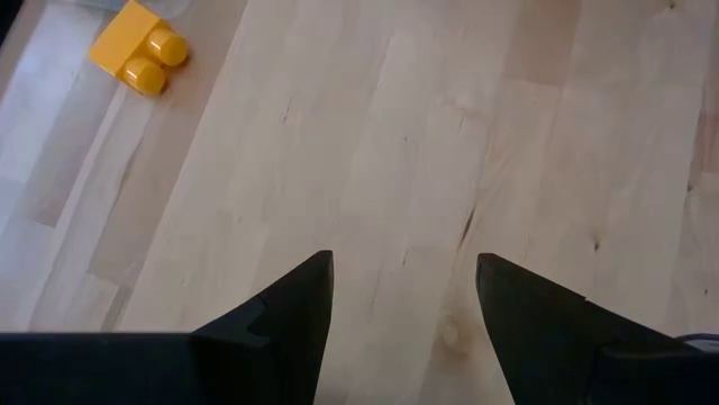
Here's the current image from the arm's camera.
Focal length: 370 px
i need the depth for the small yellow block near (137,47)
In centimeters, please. About 30.1 cm.
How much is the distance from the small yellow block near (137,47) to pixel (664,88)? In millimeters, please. Looks like 418 mm.
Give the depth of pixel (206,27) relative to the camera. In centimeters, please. Pixel (206,27) sits about 33.3 cm away.
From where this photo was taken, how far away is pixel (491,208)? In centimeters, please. That's 26.7 cm.
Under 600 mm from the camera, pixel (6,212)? yep
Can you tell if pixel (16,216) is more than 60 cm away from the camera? nope
